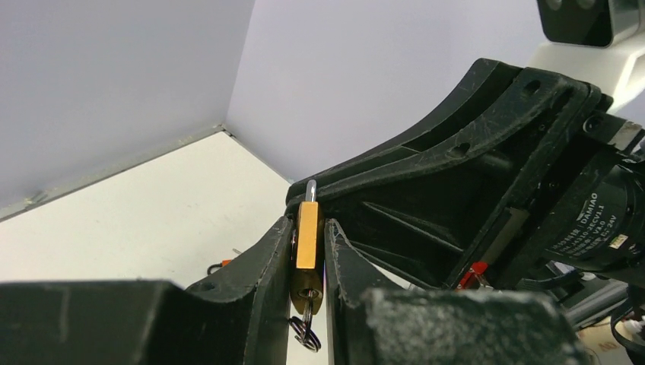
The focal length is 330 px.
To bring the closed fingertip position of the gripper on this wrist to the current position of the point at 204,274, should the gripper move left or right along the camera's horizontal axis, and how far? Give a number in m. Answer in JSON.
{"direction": "left", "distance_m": 0.227}

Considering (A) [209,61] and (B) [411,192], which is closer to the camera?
(B) [411,192]

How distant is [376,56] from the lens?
2.390ft

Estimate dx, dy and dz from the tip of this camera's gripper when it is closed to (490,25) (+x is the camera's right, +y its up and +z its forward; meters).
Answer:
(0.322, 0.317, 0.457)

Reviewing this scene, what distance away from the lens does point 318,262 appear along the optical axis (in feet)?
0.389

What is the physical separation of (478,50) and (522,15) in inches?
3.43

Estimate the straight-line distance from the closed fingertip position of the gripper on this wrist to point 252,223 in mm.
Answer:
664

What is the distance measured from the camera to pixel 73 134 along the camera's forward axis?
2.103 ft

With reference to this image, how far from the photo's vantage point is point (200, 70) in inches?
32.05

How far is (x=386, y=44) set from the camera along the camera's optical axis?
0.709m

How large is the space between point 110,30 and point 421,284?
26.52 inches

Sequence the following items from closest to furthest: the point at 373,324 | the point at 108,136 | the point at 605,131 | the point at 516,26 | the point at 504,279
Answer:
the point at 373,324, the point at 605,131, the point at 504,279, the point at 516,26, the point at 108,136

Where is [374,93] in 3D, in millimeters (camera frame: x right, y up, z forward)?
(126, 218, 767)

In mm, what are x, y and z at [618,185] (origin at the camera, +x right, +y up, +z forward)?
(119, 1, 129)

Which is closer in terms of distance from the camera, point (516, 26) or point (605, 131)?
point (605, 131)

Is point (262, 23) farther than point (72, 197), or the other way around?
point (262, 23)

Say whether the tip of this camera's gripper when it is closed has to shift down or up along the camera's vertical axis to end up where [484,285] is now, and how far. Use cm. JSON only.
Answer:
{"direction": "down", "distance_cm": 2.3}

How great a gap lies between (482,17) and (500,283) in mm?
643

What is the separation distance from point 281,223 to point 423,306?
10.3 cm

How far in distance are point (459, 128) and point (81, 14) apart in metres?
0.634

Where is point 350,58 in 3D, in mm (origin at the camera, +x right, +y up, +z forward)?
(69, 296, 761)

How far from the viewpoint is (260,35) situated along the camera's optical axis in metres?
0.853

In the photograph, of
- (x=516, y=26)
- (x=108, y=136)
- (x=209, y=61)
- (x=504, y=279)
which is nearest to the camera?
(x=504, y=279)

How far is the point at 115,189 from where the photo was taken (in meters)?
0.710

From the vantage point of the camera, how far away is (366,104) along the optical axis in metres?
0.788

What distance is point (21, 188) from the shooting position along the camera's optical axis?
0.625 m

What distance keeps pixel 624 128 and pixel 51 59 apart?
701 millimetres
